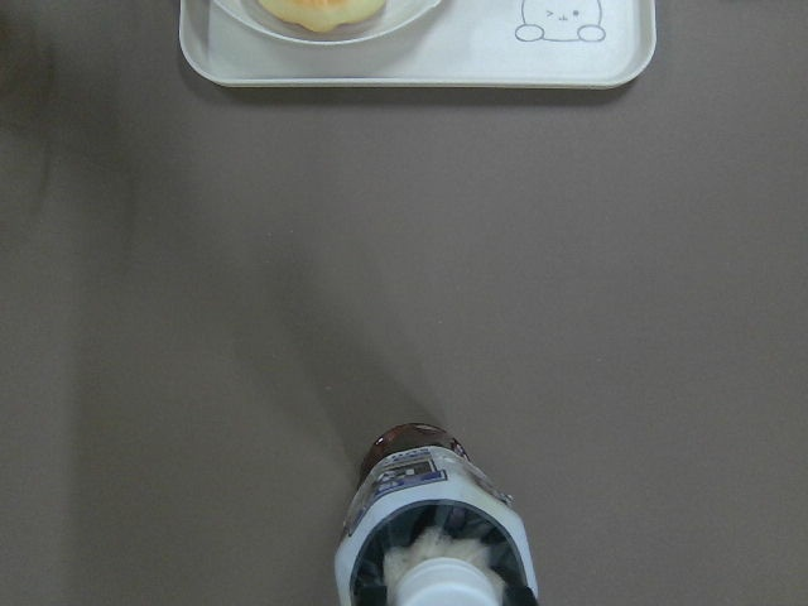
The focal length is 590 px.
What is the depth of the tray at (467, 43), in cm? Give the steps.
True size ≈ 30.5 cm
Edges: (181, 44), (654, 44)
Size in the image = 654 - 181 = 473 px
Distance from the camera = focal length × true size / size in the image = 590 × 30.5 / 473 = 38.0 cm
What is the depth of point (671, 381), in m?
0.37
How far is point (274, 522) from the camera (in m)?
0.36
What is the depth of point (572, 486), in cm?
36.1
